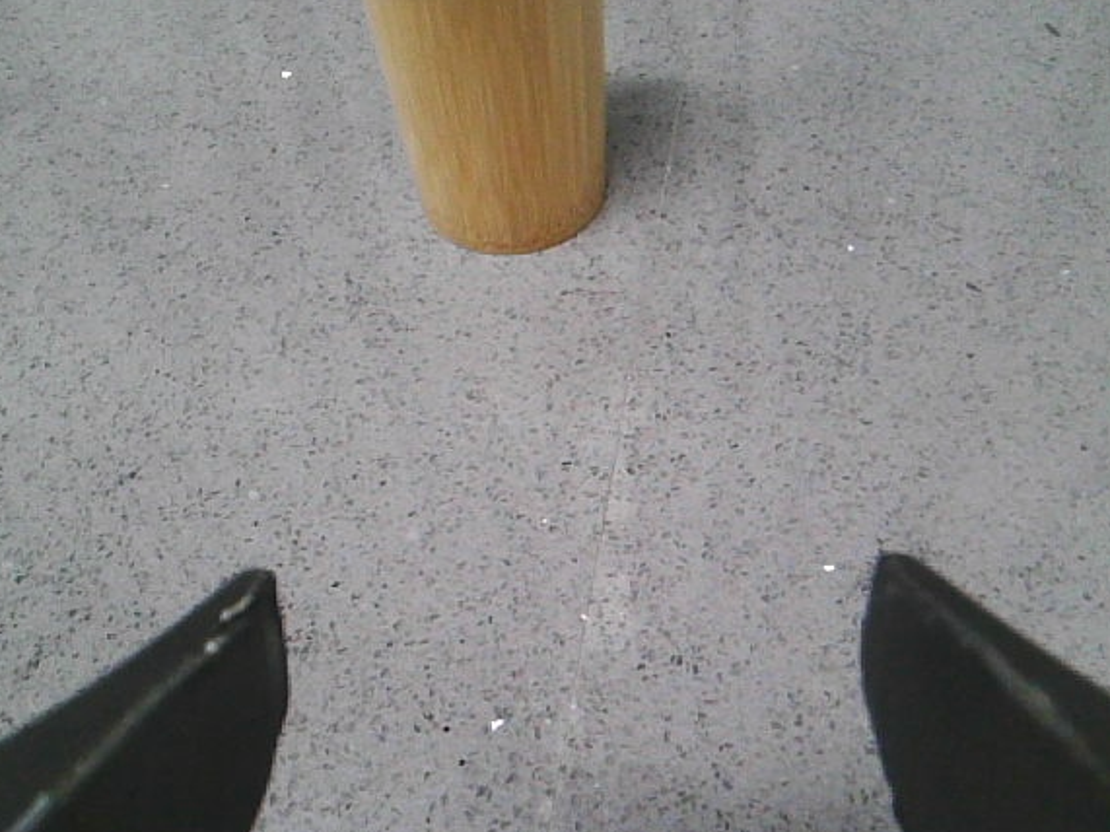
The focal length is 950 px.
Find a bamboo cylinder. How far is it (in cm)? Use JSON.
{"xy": [485, 14], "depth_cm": 29.7}
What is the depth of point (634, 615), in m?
0.294
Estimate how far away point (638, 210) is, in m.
0.398
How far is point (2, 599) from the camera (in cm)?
30.8
